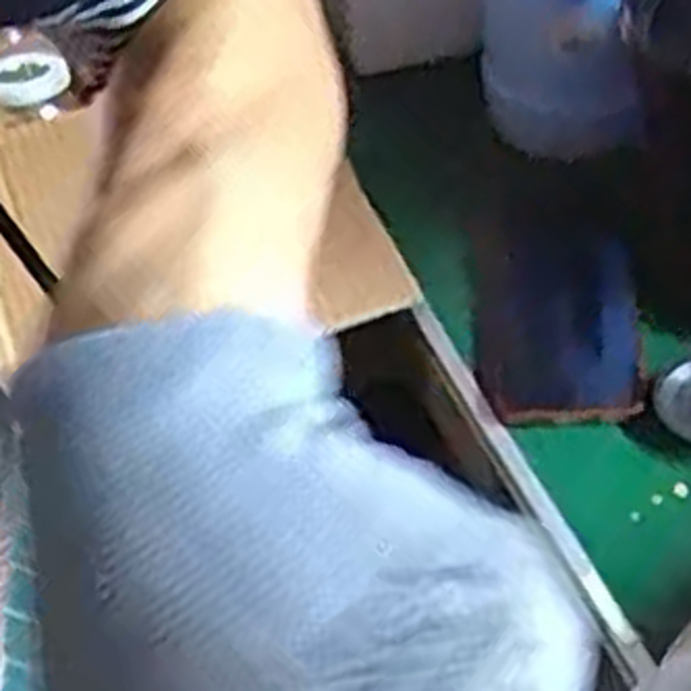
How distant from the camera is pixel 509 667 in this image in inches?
7.90

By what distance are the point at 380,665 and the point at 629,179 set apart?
621mm

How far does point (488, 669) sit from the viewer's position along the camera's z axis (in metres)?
0.200

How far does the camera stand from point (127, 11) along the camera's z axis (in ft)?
1.113

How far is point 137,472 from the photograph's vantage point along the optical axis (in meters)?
0.221

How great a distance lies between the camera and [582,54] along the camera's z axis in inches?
29.36

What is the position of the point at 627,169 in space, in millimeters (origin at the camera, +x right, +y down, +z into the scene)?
(172, -108, 775)

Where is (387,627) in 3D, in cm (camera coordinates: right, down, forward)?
(0.7, 4.3, 20.3)

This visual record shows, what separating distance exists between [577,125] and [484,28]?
0.302 ft

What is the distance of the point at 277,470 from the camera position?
22.4 cm

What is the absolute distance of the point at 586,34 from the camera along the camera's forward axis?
0.727 m

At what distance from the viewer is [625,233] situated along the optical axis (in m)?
0.805

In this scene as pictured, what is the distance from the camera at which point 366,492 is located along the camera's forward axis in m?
0.223

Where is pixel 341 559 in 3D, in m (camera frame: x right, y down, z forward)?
(0.000, 0.034, 0.211)

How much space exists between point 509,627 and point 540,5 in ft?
1.991
